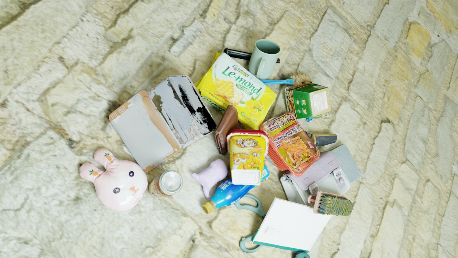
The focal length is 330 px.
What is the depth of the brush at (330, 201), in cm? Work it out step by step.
Opposite edges: (307, 201), (353, 206)
Actual size parallel to the image plane ≈ 12.9 cm
Apparent size = sqrt((353 - 307)^2 + (206 - 201)^2) = 46 px
Depth = focal length * actual size / apparent size = 330 * 12.9 / 46 = 92.5 cm
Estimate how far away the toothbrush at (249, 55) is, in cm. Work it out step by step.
Opposite edges: (223, 51), (280, 62)
Actual size parallel to the image plane ≈ 19.1 cm
Apparent size = sqrt((280 - 223)^2 + (62 - 51)^2) = 58 px
Depth = focal length * actual size / apparent size = 330 * 19.1 / 58 = 108.7 cm
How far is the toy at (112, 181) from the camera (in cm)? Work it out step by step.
Opposite edges: (94, 152), (140, 200)
Actual size parallel to the image plane ≈ 15.7 cm
Apparent size = sqrt((140 - 94)^2 + (200 - 152)^2) = 66 px
Depth = focal length * actual size / apparent size = 330 * 15.7 / 66 = 78.5 cm
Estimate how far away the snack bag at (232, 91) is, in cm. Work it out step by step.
Opposite edges: (205, 73), (266, 116)
Actual size parallel to the image plane ≈ 22.5 cm
Apparent size = sqrt((266 - 205)^2 + (116 - 73)^2) = 75 px
Depth = focal length * actual size / apparent size = 330 * 22.5 / 75 = 99.0 cm
